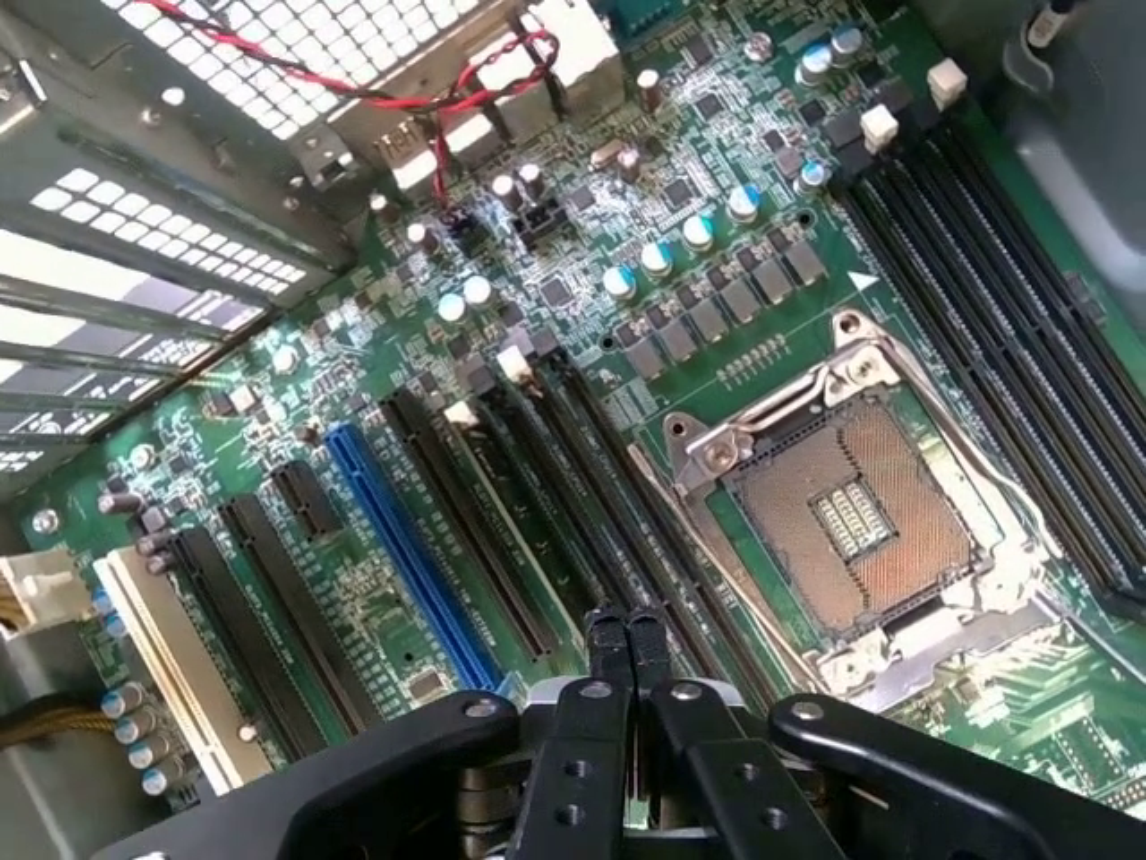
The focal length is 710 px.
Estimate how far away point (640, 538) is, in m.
0.20
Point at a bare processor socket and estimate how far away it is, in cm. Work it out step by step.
Location: (860, 520)
Opposite edges: (800, 431), (909, 606)
Apparent size = sqrt((909 - 800)^2 + (606 - 431)^2) = 206 px
Real size ≈ 5.7 cm
Distance = focal length * real size / apparent size = 710 * 5.7 / 206 = 19.6 cm
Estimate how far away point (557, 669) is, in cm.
20.9
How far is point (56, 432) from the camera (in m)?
0.21
